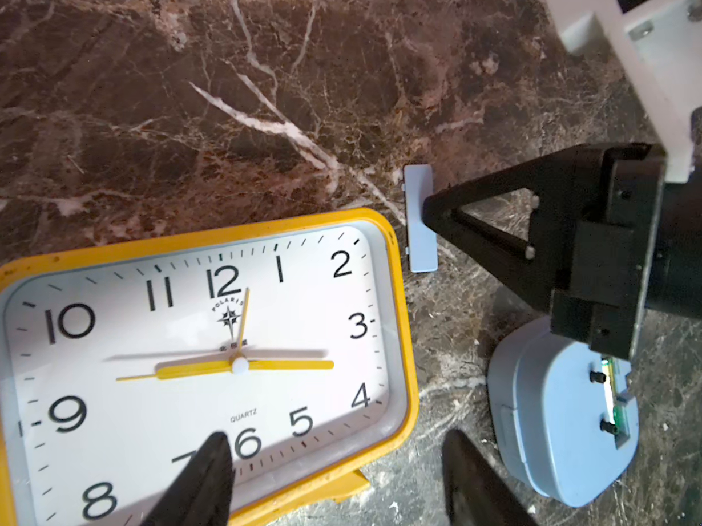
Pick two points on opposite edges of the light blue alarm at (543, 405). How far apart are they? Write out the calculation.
Real span ≈ 10.7 cm
Edges: (487, 375), (634, 455)
Span in pixels = sqrt((634 - 487)^2 + (455 - 375)^2) = 167 px
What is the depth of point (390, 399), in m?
0.174
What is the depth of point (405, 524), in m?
0.212
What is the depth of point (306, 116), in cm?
19.7
